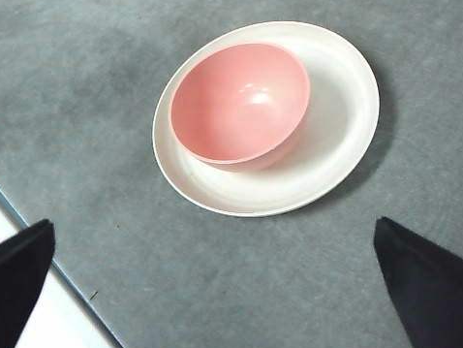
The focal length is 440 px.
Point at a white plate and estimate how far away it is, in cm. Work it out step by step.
Pixel: (343, 111)
Opposite edges: (155, 156), (375, 82)
Size in pixels = √((375 − 155)² + (156 − 82)²) = 232 px
Real size ≈ 20.2 cm
Distance from the camera = focal length × real size ÷ size in pixels = 440 × 20.2 ÷ 232 = 38.3 cm
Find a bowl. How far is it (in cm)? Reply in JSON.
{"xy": [239, 104], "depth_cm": 40.8}
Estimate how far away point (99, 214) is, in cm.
41.2
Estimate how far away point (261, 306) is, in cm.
32.2
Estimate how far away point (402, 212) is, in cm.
32.2
